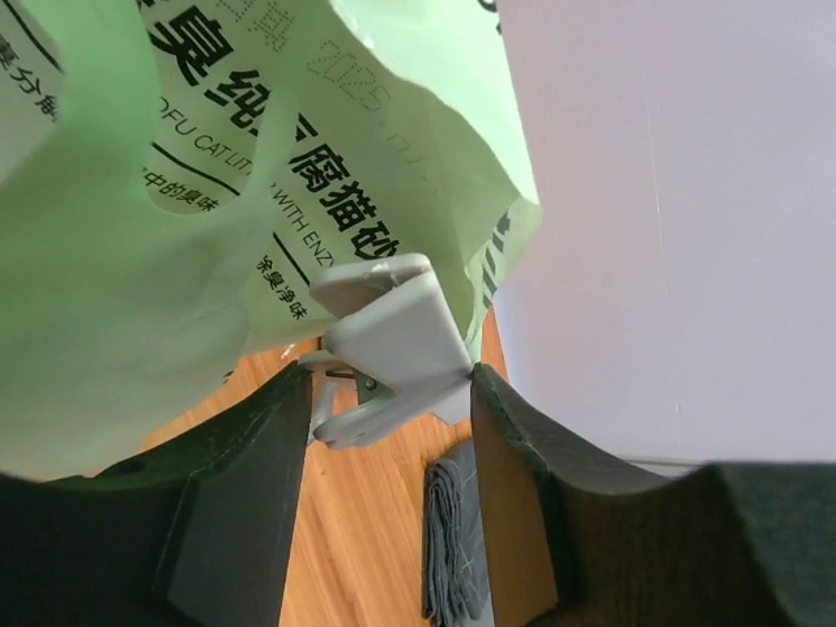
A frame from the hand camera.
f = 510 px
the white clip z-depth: 11 centimetres
